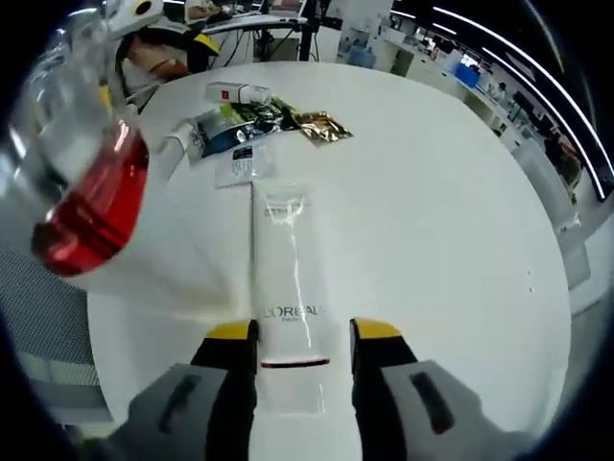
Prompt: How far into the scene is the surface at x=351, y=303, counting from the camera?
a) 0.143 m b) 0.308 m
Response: a) 0.143 m

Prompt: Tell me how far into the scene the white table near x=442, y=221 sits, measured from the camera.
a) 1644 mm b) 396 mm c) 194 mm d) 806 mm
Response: c) 194 mm

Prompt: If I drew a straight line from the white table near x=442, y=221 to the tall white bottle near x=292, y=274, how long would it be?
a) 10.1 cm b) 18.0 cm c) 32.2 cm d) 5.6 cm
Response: b) 18.0 cm

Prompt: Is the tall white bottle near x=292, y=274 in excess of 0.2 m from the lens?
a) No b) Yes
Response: a) No

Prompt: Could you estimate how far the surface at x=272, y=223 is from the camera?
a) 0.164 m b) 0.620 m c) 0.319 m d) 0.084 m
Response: a) 0.164 m

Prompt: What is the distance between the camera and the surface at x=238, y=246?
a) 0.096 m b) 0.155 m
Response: b) 0.155 m

